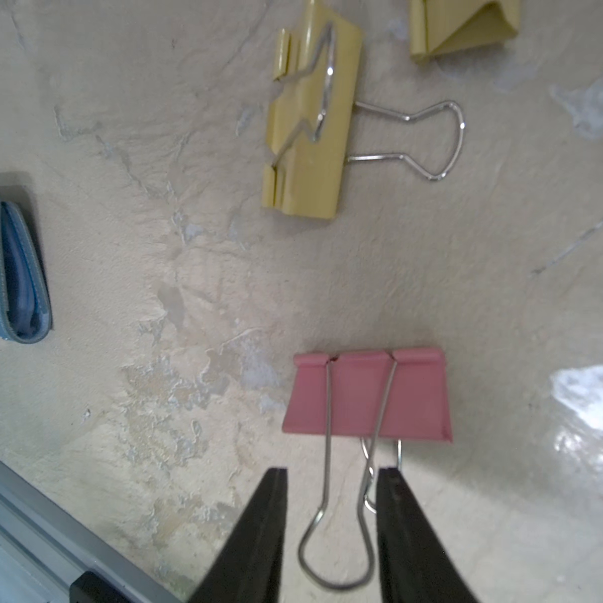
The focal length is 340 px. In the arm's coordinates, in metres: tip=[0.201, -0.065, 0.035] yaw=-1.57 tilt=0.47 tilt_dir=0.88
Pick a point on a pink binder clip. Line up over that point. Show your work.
Pink binder clip: at (374, 392)
Spot straight below the gripper: (363, 429)
Offset right in the picture ≈ 0.007 m
Offset up in the picture ≈ 0.020 m
Picture right, in the arm's axes = (cos(yaw), sin(yaw)) = (cos(-1.57), sin(-1.57)) = (0.001, -1.000)
Picture up, in the arm's axes = (-sin(yaw), cos(yaw)) = (1.000, 0.001)
Move = offset right * picture right + offset up * picture up = 0.007 * (0.001, -1.000) + 0.020 * (1.000, 0.001) = (0.020, -0.007) m
New position = tip + move = (0.201, -0.065) + (0.020, -0.007) = (0.221, -0.072) m
Distance to move = sqrt(0.020^2 + (-0.007)^2) = 0.021 m
Already lined up (within 0.02 m)? 0.021 >= 0.02, so no
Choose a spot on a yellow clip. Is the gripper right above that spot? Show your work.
Yellow clip: at (451, 26)
Spot straight below the gripper: (363, 429)
Offset right in the picture ≈ 0.025 m
Offset up in the picture ≈ 0.112 m
Picture right, in the arm's axes = (cos(yaw), sin(yaw)) = (cos(-1.57), sin(-1.57)) = (0.001, -1.000)
Picture up, in the arm's axes = (-sin(yaw), cos(yaw)) = (1.000, 0.001)
Move = offset right * picture right + offset up * picture up = 0.025 * (0.001, -1.000) + 0.112 * (1.000, 0.001) = (0.112, -0.025) m
New position = tip + move = (0.201, -0.065) + (0.112, -0.025) = (0.313, -0.090) m
Distance to move = sqrt(0.112^2 + (-0.025)^2) = 0.115 m
Lined up (within 0.02 m)? 0.115 >= 0.02, so no
